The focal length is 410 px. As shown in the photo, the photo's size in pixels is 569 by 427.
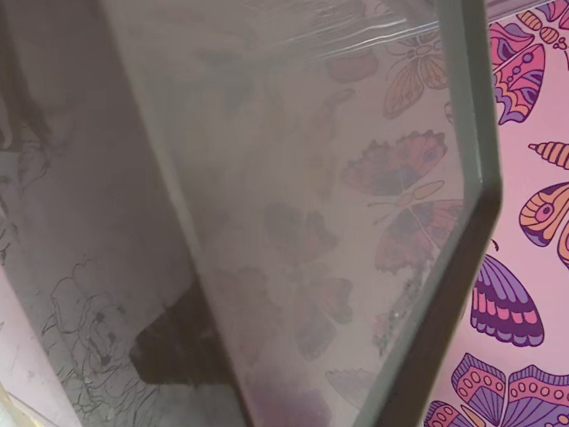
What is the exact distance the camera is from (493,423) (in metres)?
0.729

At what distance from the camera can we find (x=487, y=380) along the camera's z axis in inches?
28.93

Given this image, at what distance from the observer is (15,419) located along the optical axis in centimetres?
20.8

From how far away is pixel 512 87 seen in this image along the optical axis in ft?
2.415

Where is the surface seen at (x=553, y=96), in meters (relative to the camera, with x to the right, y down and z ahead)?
(0.367, -0.153, 0.711)

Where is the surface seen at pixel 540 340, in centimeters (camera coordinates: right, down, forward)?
(35.7, 17.7, 70.4)

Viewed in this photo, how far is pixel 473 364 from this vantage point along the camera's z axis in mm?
746

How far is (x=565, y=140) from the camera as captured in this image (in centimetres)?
70.1

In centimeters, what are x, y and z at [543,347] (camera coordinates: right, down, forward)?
(36.1, 18.6, 70.3)

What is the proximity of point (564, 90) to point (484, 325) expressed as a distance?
0.337 m

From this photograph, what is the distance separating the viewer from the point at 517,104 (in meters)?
0.732

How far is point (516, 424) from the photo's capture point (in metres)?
0.714

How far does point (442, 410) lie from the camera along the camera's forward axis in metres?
0.767
